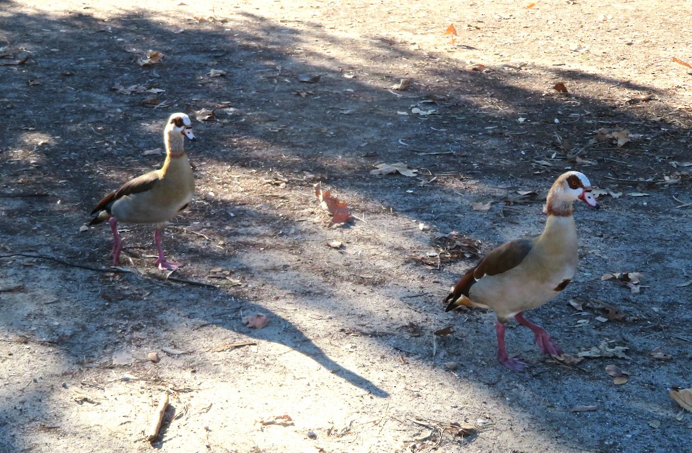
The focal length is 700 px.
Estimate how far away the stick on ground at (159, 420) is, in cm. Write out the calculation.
Edge pixels: (166, 393), (150, 441)
Real span ≈ 28.2 cm
Span in pixels = √((166 - 150)² + (441 - 393)²) = 51 px
Distance = focal length · real span / span in pixels = 700 · 28.2 / 51 = 387.1 cm
